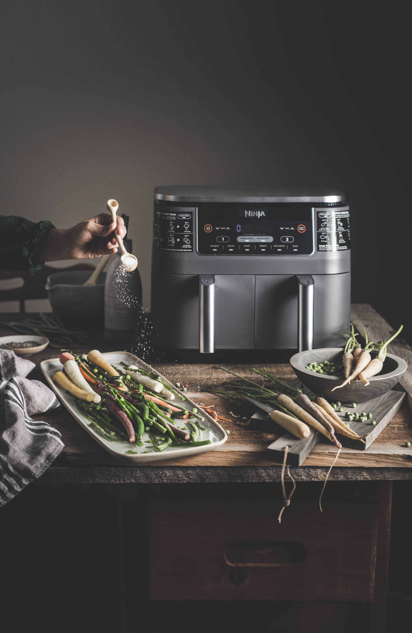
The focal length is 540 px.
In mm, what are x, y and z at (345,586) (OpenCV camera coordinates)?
(282, 545, 1101)

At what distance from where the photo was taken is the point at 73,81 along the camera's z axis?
317 centimetres

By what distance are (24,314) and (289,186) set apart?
1106mm

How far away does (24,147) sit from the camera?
3266 millimetres

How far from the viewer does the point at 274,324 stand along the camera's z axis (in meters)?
1.46

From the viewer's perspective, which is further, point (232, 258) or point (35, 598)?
point (35, 598)

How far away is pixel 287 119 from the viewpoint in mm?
3104

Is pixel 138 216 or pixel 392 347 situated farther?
pixel 138 216

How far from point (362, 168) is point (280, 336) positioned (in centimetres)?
197

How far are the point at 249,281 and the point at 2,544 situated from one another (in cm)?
135

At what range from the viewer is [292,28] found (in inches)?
117

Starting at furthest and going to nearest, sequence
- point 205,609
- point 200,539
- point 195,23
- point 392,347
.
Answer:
point 195,23 → point 392,347 → point 205,609 → point 200,539

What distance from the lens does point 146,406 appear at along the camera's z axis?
1.10m

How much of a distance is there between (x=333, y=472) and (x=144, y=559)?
0.78 m

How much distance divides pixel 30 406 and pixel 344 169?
8.20 ft

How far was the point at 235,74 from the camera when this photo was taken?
121 inches

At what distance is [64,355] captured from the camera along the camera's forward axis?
1.37m

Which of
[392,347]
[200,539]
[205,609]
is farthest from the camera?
[392,347]

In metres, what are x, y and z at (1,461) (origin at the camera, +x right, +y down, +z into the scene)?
(-0.37, 0.26, 0.97)

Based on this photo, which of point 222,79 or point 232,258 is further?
point 222,79

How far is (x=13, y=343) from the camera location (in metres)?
1.61

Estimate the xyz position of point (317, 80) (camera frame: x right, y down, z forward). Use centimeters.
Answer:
(62, -131, 302)

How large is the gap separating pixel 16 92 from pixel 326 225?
99.2 inches
